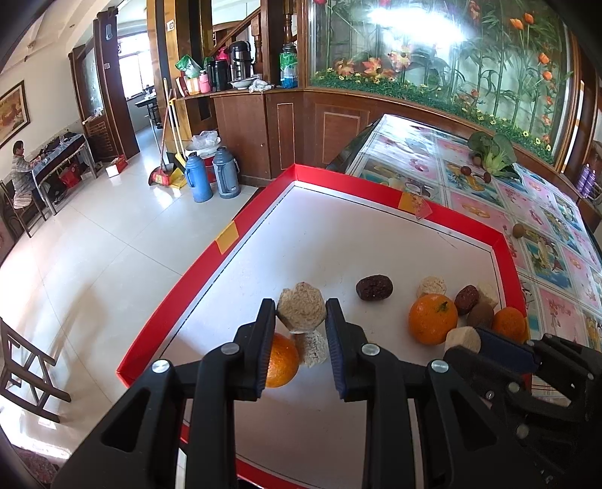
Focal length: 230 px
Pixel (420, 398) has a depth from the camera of 0.061 metres.
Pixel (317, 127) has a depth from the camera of 1.324 metres.
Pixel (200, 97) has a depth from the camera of 1.505 metres.
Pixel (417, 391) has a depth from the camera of 0.062 metres.
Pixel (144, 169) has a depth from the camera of 2.094 metres.
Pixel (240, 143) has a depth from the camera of 1.441 metres.
